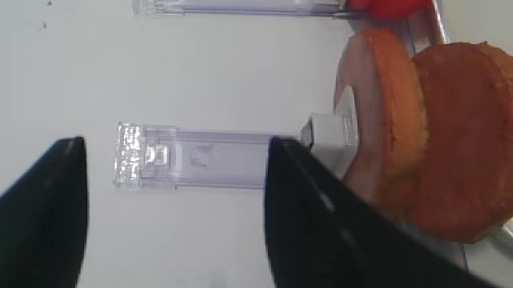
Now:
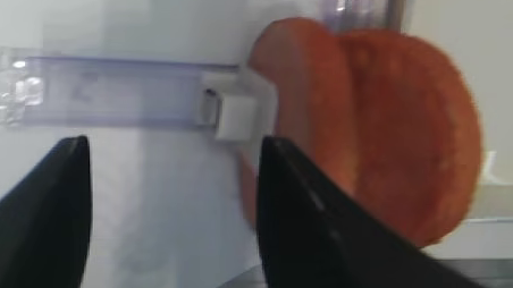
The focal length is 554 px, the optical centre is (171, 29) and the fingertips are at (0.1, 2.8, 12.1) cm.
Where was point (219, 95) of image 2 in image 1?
[310, 119]
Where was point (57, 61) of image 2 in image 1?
[180, 133]
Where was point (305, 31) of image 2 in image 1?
[371, 35]
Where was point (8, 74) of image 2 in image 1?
[141, 140]
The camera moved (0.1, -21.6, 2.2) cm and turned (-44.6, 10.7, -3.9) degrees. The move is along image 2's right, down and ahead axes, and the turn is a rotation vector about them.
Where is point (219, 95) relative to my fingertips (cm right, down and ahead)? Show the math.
Match in image 1: (310, 119)
Lens distortion: small
Corrected for the turn = (310, 119) rotated by (44.6, -10.7, 3.9) degrees = (225, -352)
Shift in y = -352 - 95 = -447 px
Pixels from centre = -352 - 29 = -381 px
Depth = (focal length · move down - pixels from centre · move ahead) / shift = (554 · (-21.6) - (-381) · 2.2) / (-447) = (-11966.4 - (-838.2)) / (-447) = -11128.2 / (-447) = 24.9 cm
Right of the camera = (x - centre x) · depth / focal length = (219 - 171) · 24.9 / 554 = 2.2 cm
Down from the camera = (y - centre y) · depth / focal length = (95 - 29) · 24.9 / 554 = 3.0 cm
From the fingertips = (right, down, depth) - fingertips = (2.2, 3.0, 24.9) - (0.1, 2.8, 12.1) = (2.1, 0.2, 12.8) cm
Would the fingertips close on that exact spot? no
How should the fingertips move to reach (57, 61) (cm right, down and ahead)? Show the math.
Match in image 1: (180, 133)
Lens distortion: small
Corrected for the turn = (180, 133) rotated by (44.6, -10.7, 3.9) degrees = (70, -352)
Shift in y = -352 - 61 = -413 px
Pixels from centre = -352 - 29 = -381 px
Depth = (focal length · move down - pixels from centre · move ahead) / shift = (554 · (-21.6) - (-381) · 2.2) / (-413) = (-11966.4 - (-838.2)) / (-413) = -11128.2 / (-413) = 26.9 cm
Right of the camera = (x - centre x) · depth / focal length = (57 - 171) · 26.9 / 554 = -5.5 cm
Down from the camera = (y - centre y) · depth / focal length = (61 - 29) · 26.9 / 554 = 1.6 cm
From the fingertips = (right, down, depth) - fingertips = (-5.5, 1.6, 26.9) - (0.1, 2.8, 12.1) = (-5.6, -1.2, 14.8) cm
Would the fingertips close on that exact spot? no
